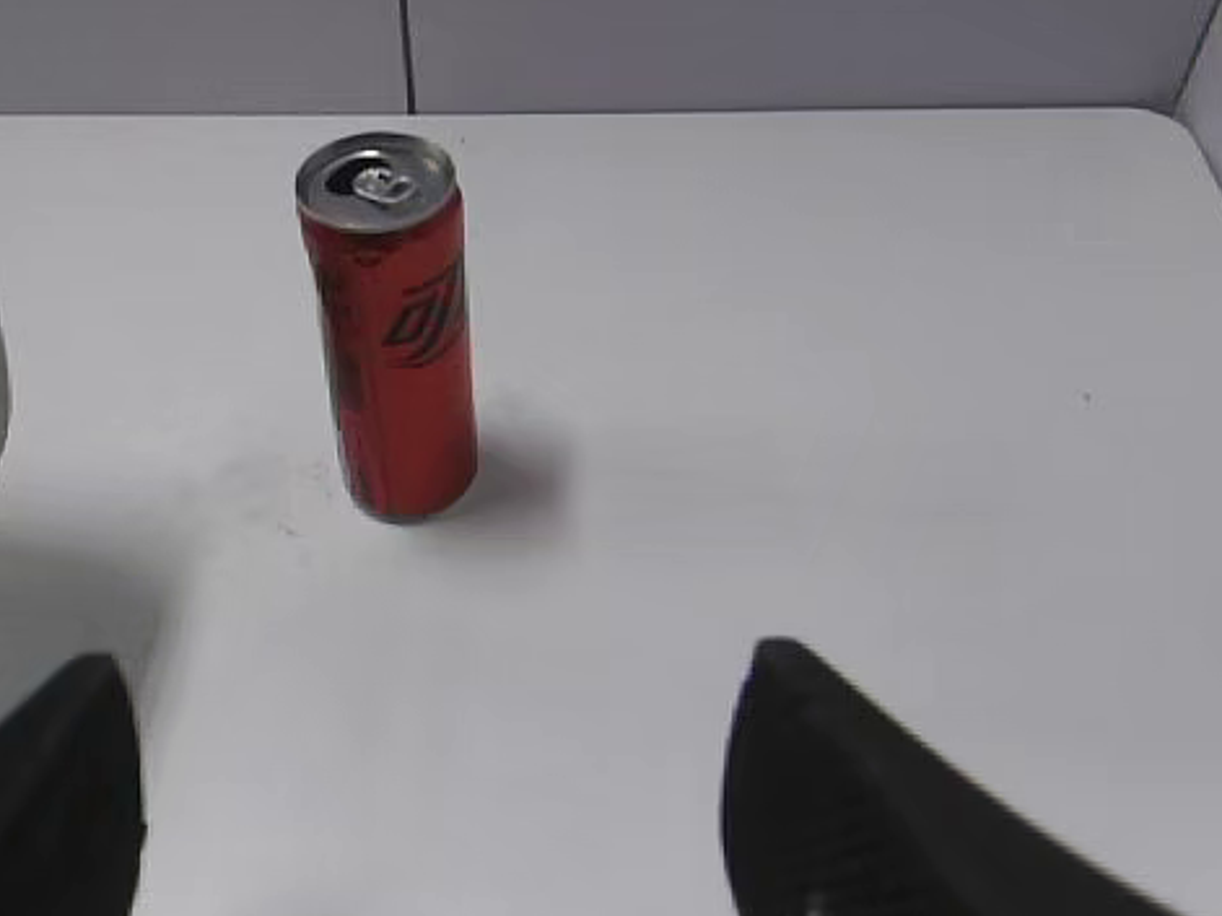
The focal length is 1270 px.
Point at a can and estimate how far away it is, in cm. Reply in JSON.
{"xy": [377, 195], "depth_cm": 40.3}
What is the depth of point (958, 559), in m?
0.466
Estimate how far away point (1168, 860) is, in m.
0.389
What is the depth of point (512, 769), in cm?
42.7
